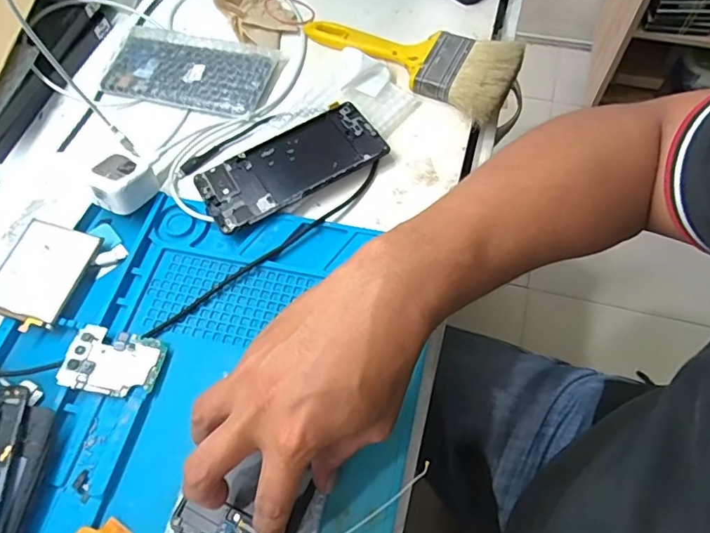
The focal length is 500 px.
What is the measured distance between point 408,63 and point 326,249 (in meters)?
0.21

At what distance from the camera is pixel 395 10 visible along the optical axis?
0.54m

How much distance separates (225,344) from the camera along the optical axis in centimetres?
38.0

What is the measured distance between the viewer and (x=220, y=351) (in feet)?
1.24

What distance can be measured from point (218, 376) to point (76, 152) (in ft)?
0.86

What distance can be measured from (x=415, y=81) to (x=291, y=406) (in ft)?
1.12

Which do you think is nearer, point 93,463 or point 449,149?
point 93,463

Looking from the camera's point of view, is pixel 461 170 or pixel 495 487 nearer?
pixel 461 170

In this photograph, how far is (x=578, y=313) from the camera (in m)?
1.15

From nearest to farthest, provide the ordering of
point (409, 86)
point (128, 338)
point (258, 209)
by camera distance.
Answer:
1. point (128, 338)
2. point (258, 209)
3. point (409, 86)

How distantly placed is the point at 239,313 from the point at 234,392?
0.404ft

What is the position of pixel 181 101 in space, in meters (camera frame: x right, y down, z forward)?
(-0.168, -0.161, 0.490)

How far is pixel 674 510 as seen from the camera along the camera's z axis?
25.0 centimetres

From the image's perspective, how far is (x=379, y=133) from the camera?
0.46 m

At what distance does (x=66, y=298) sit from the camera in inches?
15.67

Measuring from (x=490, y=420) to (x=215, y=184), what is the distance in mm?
357

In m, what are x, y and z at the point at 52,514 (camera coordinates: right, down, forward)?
(-0.193, 0.158, 0.327)

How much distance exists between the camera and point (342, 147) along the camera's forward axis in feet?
1.46

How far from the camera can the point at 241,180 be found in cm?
43.5

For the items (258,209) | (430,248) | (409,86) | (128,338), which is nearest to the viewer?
(430,248)

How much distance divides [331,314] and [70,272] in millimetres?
254

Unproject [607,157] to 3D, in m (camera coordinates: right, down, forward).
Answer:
(0.156, -0.067, 0.307)

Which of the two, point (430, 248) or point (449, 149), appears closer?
point (430, 248)
